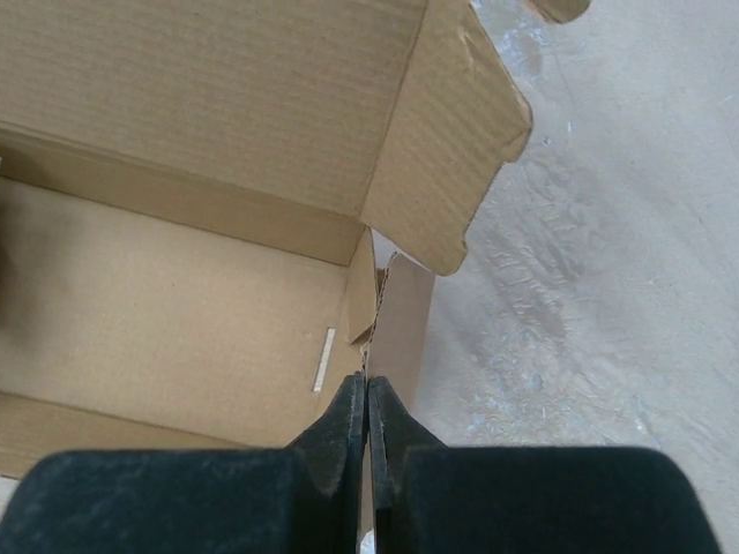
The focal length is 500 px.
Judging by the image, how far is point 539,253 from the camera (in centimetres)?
23.2

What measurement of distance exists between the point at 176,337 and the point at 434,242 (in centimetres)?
14.0

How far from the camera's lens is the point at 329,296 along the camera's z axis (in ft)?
0.76

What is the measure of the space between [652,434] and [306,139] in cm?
19.2

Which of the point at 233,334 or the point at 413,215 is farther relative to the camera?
the point at 233,334

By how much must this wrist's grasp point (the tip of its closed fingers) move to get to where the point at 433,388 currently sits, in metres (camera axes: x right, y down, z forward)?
(0.029, 0.022, 0.076)

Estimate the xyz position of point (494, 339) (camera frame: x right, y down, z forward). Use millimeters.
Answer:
(57, 29, 226)

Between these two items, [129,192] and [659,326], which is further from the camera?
[659,326]

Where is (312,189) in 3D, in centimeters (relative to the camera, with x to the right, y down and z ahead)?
(-1.9, -2.9, 17.0)

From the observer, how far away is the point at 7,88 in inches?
6.34

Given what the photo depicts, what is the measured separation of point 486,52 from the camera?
4.71 inches

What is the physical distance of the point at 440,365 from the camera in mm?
225

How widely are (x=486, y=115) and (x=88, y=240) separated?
0.641ft

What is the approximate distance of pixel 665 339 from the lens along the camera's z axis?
22.3 cm

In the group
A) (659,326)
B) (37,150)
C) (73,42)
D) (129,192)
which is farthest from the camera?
(659,326)

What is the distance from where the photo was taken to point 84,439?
0.20m

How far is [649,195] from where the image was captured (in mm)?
234

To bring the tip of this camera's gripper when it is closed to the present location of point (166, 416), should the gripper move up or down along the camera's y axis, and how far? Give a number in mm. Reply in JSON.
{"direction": "down", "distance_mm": 35}

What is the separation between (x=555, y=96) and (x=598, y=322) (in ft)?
0.37

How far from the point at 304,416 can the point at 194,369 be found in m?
0.05

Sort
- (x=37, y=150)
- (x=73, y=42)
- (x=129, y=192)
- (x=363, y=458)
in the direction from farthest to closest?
(x=129, y=192), (x=37, y=150), (x=73, y=42), (x=363, y=458)

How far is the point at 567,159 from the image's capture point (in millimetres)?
239

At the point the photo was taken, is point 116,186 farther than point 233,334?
No

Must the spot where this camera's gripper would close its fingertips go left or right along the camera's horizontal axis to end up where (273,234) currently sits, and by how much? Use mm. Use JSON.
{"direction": "left", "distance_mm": 41}

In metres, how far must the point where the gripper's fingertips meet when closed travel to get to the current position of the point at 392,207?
0.05

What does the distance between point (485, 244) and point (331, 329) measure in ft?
0.27

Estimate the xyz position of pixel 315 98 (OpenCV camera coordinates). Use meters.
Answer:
(-0.016, -0.054, 0.152)
